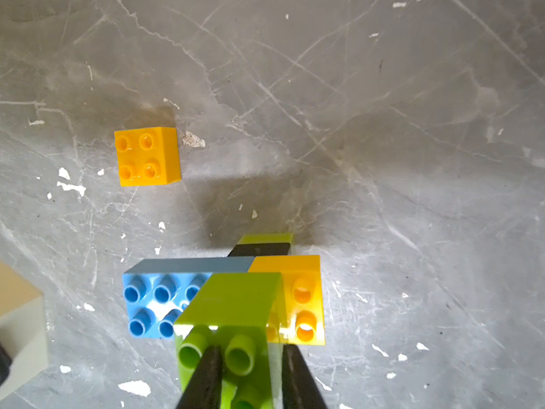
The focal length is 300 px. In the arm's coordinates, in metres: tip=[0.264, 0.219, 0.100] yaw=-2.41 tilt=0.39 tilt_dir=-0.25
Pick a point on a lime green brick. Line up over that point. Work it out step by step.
Lime green brick: at (235, 315)
Spot straight below the gripper: (250, 359)
Gap right in the picture: about -0.005 m
Gap up in the picture: about 0.014 m
Picture right, in the arm's axes = (cos(yaw), sin(yaw)) = (cos(-2.41), sin(-2.41)) = (-0.744, -0.668)
Picture up, in the arm's axes = (-sin(yaw), cos(yaw)) = (0.668, -0.744)
Move = gap right * picture right + gap up * picture up = -0.005 * (-0.744, -0.668) + 0.014 * (0.668, -0.744) = (0.013, -0.007) m
Goal = tip + move = (0.264, 0.219) + (0.013, -0.007) = (0.277, 0.212) m
Distance to move = sqrt(0.013^2 + (-0.007)^2) = 0.015 m
Already lined up (within 0.02 m)? 0.015 < 0.02, so yes
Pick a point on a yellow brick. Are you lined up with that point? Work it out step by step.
Yellow brick: at (146, 148)
Spot straight below the gripper: (250, 359)
Gap right in the picture: about -0.078 m
Gap up in the picture: about 0.061 m
Picture right, in the arm's axes = (cos(yaw), sin(yaw)) = (cos(-2.41), sin(-2.41)) = (-0.744, -0.668)
Picture up, in the arm's axes = (-sin(yaw), cos(yaw)) = (0.668, -0.744)
Move = gap right * picture right + gap up * picture up = -0.078 * (-0.744, -0.668) + 0.061 * (0.668, -0.744) = (0.099, 0.007) m
Goal = tip + move = (0.264, 0.219) + (0.099, 0.007) = (0.363, 0.226) m
Distance to move = sqrt(0.099^2 + 0.007^2) = 0.099 m
Lined up (within 0.02 m)? 0.099 >= 0.02, so no
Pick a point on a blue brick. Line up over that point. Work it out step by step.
Blue brick: at (161, 283)
Spot straight below the gripper: (250, 359)
Gap right in the picture: about -0.051 m
Gap up in the picture: about 0.003 m
Picture right, in the arm's axes = (cos(yaw), sin(yaw)) = (cos(-2.41), sin(-2.41)) = (-0.744, -0.668)
Picture up, in the arm's axes = (-sin(yaw), cos(yaw)) = (0.668, -0.744)
Move = gap right * picture right + gap up * picture up = -0.051 * (-0.744, -0.668) + 0.003 * (0.668, -0.744) = (0.040, 0.032) m
Goal = tip + move = (0.264, 0.219) + (0.040, 0.032) = (0.304, 0.251) m
Distance to move = sqrt(0.040^2 + 0.032^2) = 0.051 m
Already lined up (within 0.02 m)? 0.051 >= 0.02, so no
